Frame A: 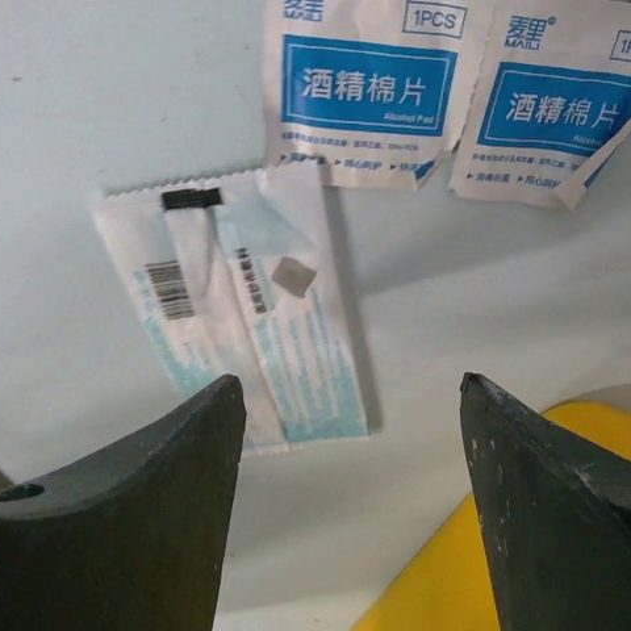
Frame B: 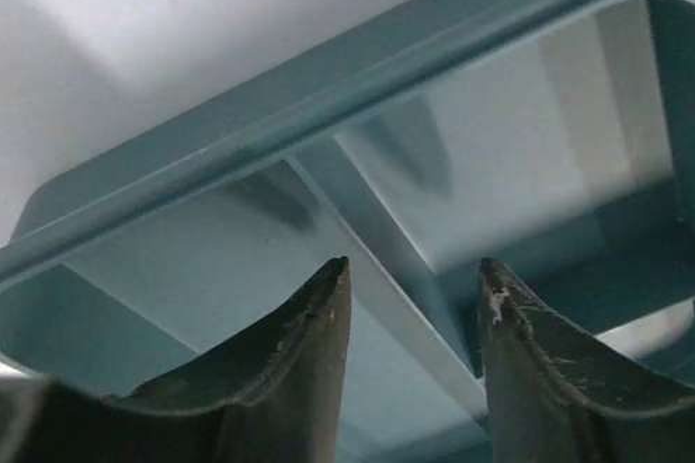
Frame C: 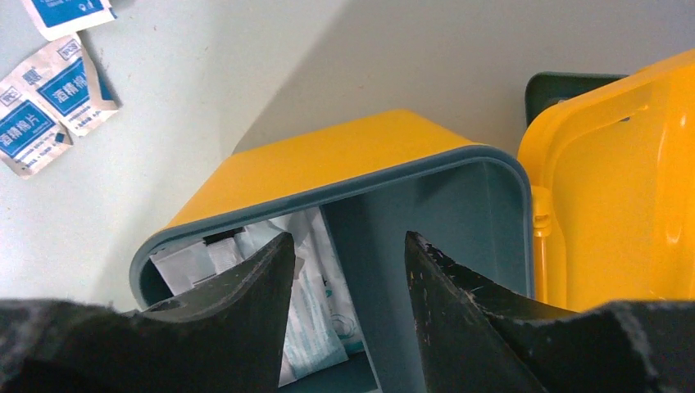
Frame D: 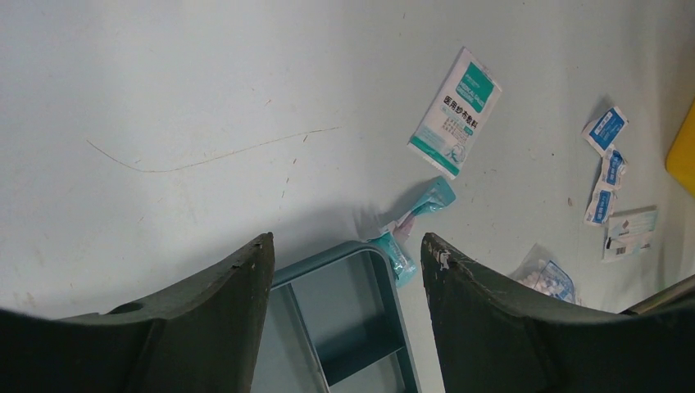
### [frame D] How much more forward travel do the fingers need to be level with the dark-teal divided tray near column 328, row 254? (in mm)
62

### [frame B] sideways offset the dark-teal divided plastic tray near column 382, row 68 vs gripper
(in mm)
left 4

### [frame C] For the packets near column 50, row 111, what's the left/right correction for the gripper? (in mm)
left 189

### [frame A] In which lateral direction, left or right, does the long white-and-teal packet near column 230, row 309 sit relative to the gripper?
left

